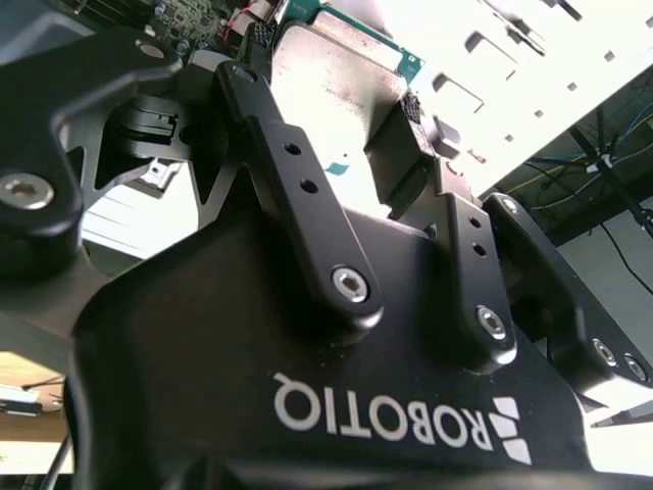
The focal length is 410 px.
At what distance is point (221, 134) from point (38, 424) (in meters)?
1.684

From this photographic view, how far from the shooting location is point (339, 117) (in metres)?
0.158

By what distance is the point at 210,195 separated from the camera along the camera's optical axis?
0.114 meters

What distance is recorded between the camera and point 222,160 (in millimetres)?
115

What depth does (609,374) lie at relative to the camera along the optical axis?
9.3 cm

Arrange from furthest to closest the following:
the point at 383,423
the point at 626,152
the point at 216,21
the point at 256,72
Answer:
the point at 626,152 > the point at 216,21 > the point at 256,72 > the point at 383,423

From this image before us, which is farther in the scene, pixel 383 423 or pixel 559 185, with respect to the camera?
pixel 559 185

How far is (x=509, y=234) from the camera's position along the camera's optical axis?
12.6cm

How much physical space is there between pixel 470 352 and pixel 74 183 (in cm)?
7.9

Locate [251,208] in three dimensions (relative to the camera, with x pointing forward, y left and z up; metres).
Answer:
(0.090, 0.016, 0.008)

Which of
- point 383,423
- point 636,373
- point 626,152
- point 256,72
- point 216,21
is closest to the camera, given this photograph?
point 383,423

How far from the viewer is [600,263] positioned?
1.515 meters

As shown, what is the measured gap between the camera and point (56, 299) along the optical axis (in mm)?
66

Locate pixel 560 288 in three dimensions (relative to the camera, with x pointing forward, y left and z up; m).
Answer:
(0.111, -0.065, -0.012)

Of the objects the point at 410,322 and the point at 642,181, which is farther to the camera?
the point at 642,181

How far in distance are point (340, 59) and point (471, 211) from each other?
76mm

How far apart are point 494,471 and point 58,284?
0.081 m

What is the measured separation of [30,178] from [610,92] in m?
0.564

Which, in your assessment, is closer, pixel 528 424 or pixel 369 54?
pixel 528 424

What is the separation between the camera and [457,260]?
0.313 feet

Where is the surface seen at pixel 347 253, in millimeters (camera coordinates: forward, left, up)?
(79, -5, -2)

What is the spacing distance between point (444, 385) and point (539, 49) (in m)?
0.444

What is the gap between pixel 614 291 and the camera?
145.2 cm
